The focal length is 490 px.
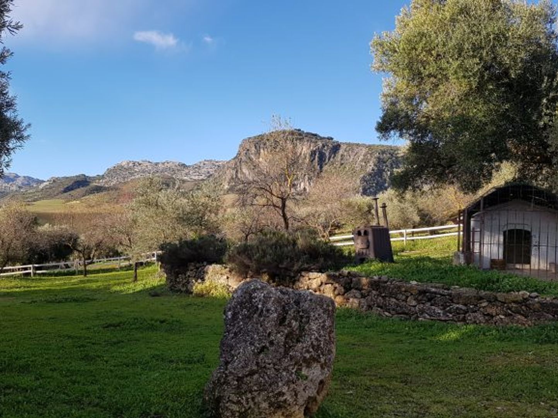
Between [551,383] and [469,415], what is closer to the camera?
[469,415]

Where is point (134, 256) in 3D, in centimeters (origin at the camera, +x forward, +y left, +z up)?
(2997, 908, -298)

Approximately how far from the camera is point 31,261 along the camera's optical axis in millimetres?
43630

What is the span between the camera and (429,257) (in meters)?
22.2

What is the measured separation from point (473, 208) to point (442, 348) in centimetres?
1177

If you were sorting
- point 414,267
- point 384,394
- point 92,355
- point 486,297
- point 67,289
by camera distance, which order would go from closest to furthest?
1. point 384,394
2. point 92,355
3. point 486,297
4. point 414,267
5. point 67,289

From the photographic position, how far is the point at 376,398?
7.26m

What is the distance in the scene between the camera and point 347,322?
1419 cm

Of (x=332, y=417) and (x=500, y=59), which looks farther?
(x=500, y=59)

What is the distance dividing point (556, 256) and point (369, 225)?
8170mm

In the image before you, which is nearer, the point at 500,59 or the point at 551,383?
the point at 551,383

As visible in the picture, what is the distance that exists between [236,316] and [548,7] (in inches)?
758

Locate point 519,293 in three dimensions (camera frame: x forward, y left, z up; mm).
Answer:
(13235, -6306, -2220)

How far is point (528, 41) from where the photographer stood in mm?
18462

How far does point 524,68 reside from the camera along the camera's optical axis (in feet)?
60.7

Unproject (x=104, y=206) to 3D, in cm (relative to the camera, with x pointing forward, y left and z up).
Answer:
(4765, 1744, 25)

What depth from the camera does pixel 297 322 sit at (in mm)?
5847

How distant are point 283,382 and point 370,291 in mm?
10348

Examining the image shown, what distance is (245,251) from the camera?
18970 millimetres

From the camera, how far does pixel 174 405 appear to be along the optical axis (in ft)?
20.1

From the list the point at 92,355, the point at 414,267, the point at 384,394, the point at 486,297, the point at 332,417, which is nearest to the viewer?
the point at 332,417

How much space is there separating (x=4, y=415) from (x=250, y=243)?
13.8 metres

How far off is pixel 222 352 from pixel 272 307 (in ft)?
2.74
